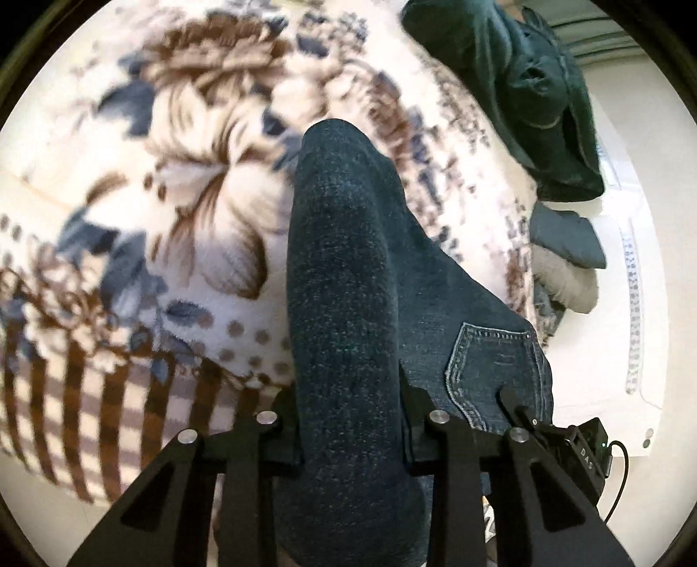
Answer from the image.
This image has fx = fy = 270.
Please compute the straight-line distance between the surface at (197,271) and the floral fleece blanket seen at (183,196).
roughly 5.1 cm
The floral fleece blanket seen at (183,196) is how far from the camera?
roughly 13.6 cm
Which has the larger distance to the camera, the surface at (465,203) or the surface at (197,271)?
the surface at (465,203)
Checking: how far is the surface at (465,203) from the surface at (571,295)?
roughly 49.0 cm
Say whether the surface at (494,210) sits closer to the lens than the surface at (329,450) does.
nope
